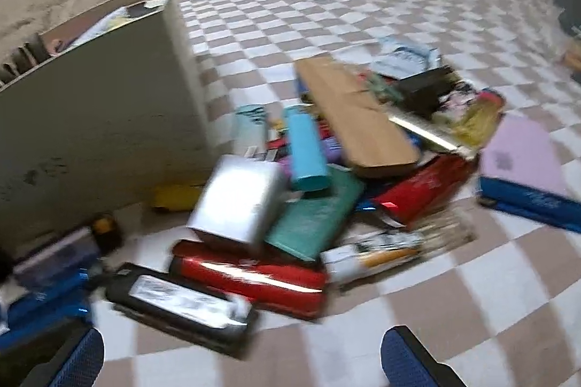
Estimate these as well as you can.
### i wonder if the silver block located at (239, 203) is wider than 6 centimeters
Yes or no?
No.

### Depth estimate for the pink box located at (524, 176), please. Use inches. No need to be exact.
About 6 inches.

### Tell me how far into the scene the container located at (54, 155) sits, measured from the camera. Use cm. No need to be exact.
About 18 centimeters.

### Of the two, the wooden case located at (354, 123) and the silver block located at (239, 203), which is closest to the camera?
The silver block.

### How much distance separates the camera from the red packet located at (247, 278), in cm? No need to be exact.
About 15 centimeters.

